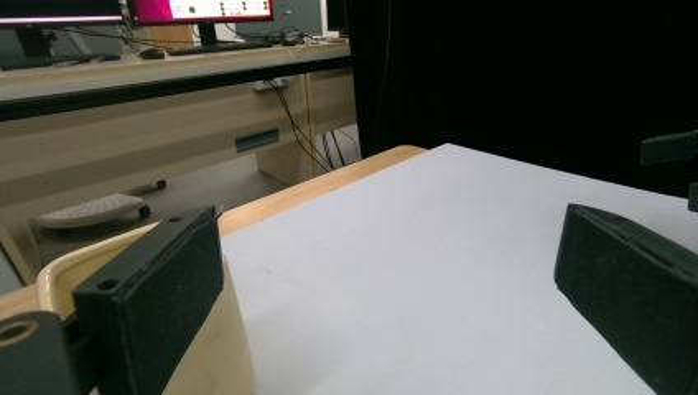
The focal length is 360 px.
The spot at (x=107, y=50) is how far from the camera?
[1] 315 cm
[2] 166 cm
[2]

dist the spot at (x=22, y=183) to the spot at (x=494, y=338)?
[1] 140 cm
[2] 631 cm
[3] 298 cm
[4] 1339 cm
[1]

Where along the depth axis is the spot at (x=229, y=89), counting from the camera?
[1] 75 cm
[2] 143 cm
[2]

